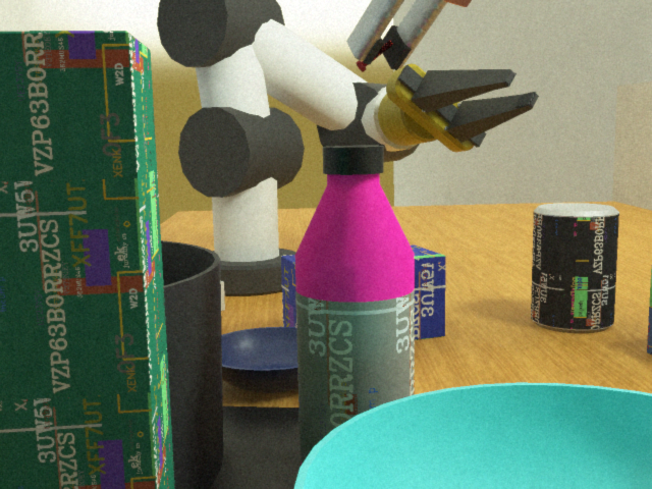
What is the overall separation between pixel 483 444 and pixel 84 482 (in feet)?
0.576

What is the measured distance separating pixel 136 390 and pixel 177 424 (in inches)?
4.60

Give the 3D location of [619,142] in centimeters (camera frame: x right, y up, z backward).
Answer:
(66.3, 23.1, -165.6)

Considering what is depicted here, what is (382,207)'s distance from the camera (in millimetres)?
354

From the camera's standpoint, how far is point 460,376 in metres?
0.552

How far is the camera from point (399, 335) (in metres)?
0.355

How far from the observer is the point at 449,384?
1.757 feet

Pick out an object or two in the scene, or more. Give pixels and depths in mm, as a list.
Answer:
- bottle (352, 299): 343 mm
- can (575, 267): 643 mm

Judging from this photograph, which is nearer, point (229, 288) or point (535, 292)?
point (535, 292)

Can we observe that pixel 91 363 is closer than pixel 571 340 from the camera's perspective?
Yes

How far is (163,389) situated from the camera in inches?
11.07

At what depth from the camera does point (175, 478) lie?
0.357 m

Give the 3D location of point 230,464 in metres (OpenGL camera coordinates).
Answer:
(-0.054, -0.124, -0.414)

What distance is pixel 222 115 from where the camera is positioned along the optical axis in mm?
797

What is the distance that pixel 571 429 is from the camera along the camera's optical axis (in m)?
0.333

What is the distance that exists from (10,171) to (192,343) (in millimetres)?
153

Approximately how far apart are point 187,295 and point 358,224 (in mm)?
89
